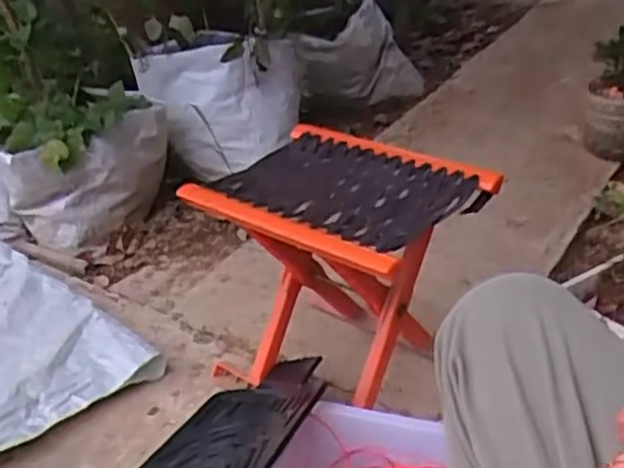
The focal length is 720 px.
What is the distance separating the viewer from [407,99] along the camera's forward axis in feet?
6.286

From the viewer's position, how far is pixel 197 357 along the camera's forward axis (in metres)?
1.177

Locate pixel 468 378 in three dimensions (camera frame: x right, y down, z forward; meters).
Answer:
(0.108, 0.100, 0.501)

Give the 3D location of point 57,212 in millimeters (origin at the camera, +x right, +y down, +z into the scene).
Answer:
(-529, -45, 1496)

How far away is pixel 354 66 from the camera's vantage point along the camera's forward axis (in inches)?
74.64

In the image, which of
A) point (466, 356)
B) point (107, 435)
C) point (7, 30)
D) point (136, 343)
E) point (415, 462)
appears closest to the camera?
point (466, 356)

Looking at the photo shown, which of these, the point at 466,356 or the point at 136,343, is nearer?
the point at 466,356

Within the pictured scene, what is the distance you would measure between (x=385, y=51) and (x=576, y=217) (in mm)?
803

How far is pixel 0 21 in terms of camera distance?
147.4 cm

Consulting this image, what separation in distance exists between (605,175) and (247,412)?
2.941 feet

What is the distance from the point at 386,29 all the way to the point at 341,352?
1105 mm

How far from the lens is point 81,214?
1.479m

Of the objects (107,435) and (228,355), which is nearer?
(107,435)

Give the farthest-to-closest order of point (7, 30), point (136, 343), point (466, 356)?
point (7, 30) > point (136, 343) > point (466, 356)

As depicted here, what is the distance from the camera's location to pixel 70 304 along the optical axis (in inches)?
51.30

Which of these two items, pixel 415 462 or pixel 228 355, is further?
pixel 228 355

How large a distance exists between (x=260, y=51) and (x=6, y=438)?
0.960 meters

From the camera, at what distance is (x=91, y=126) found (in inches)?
58.98

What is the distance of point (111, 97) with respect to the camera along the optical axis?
1.662 meters

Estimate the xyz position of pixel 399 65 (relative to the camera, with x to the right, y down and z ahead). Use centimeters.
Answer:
(23.8, -45.9, 197.9)

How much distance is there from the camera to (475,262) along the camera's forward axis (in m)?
1.309

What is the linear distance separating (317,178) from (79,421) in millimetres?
489

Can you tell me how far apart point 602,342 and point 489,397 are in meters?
0.084
